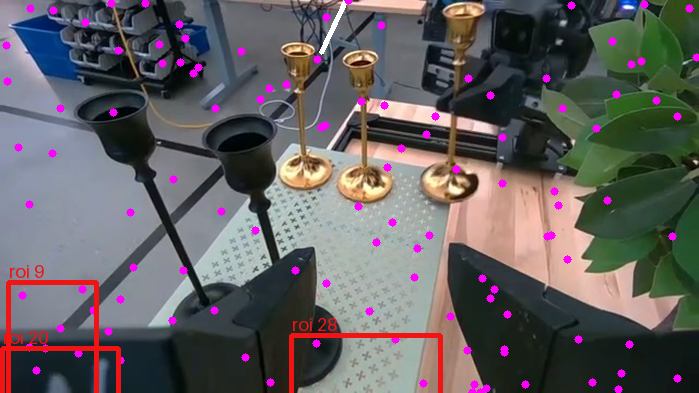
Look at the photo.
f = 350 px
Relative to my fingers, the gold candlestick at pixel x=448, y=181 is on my right.
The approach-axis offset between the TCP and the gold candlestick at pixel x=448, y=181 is 11.6 in.
